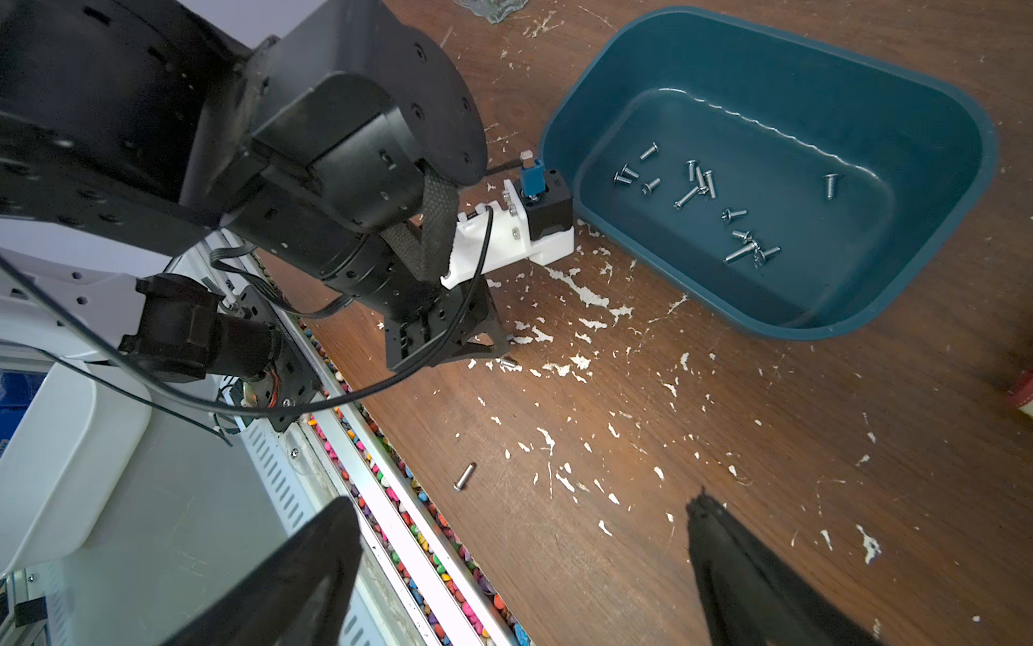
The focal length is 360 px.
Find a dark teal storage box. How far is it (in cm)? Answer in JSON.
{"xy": [783, 111], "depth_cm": 27.3}
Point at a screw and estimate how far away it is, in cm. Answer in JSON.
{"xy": [751, 247], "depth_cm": 27.1}
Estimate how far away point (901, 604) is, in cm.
20.4
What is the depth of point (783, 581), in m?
0.06
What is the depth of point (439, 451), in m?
0.33
